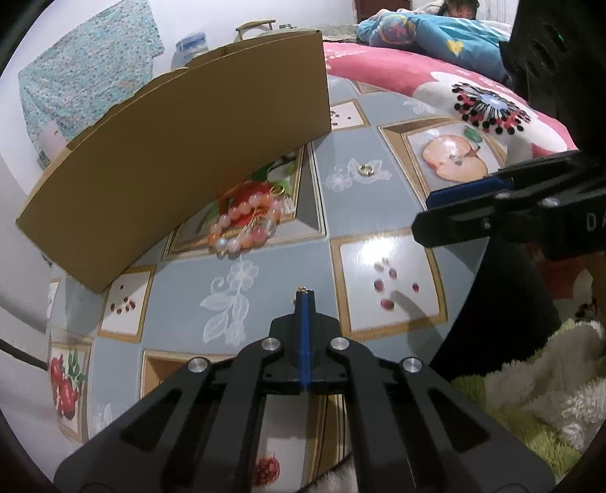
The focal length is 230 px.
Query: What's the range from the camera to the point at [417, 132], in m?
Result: That's 0.206 meters.
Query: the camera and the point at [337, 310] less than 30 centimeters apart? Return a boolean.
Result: True
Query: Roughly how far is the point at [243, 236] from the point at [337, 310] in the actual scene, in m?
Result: My estimate is 0.084 meters.
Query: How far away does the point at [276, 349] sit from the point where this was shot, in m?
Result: About 0.078 meters.
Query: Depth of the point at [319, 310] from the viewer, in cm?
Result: Maybe 12.8 centimeters.
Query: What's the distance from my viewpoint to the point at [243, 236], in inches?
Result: Roughly 6.4 inches from the viewpoint.
